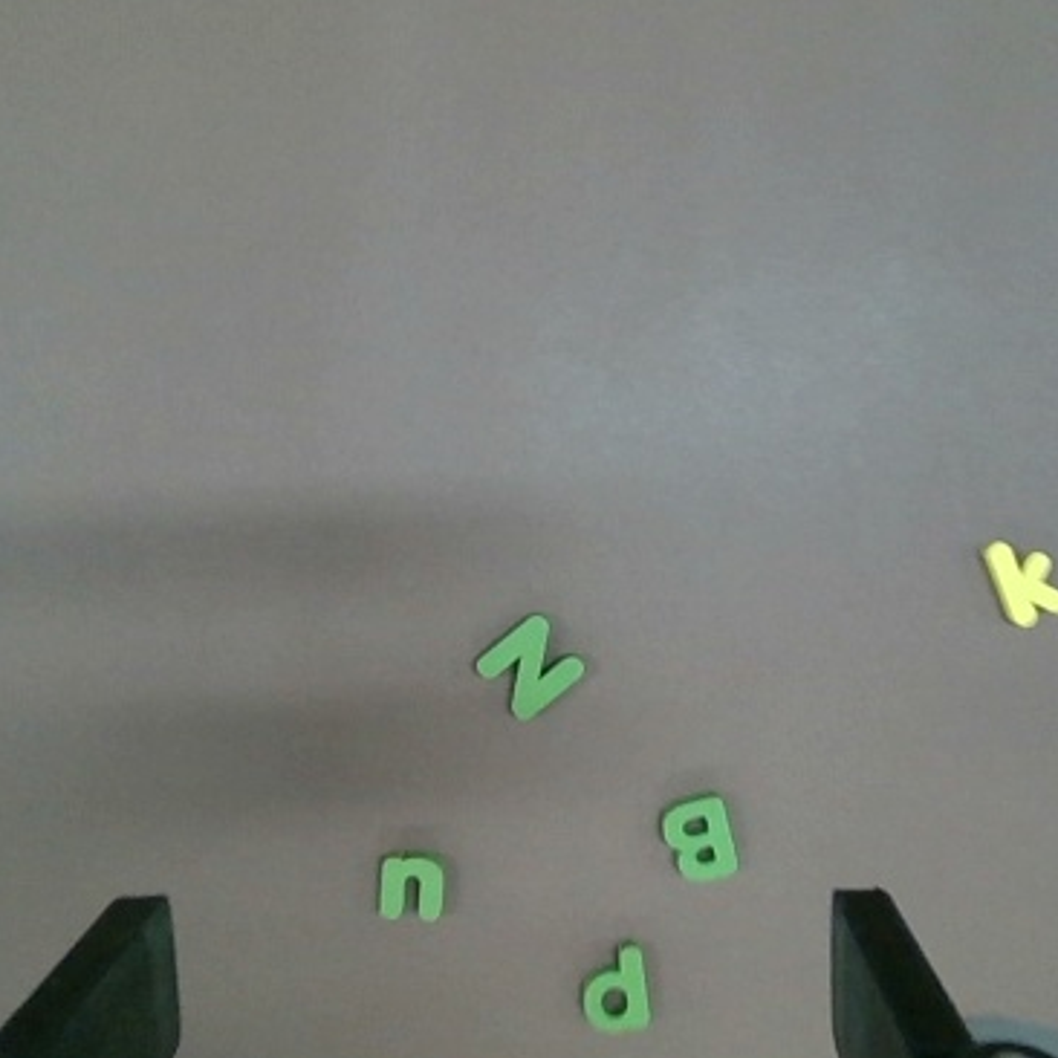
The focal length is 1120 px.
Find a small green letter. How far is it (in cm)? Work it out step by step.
Location: (698, 831)
Edges: (689, 798), (708, 880)
Apparent span = sqrt((708 - 689)**2 + (880 - 798)**2) = 84 px
Real span ~ 3.2 cm
Depth = focal length * real span / apparent span = 1120 * 3.2 / 84 = 42.7 cm
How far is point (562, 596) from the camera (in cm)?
42.2
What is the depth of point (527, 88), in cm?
41.2
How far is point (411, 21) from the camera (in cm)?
41.0
